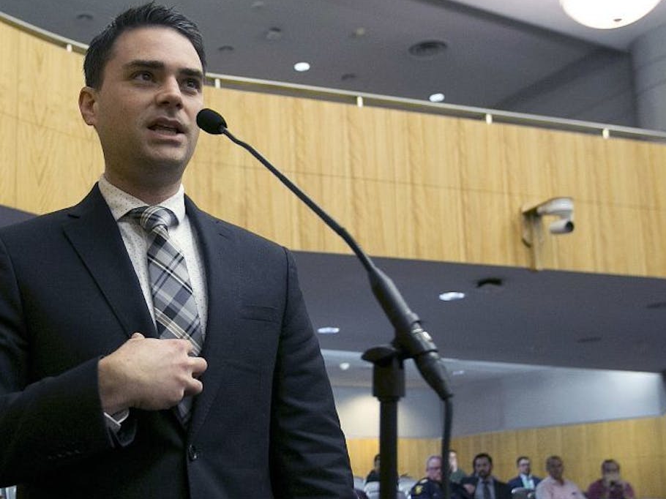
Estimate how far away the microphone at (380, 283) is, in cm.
96.7
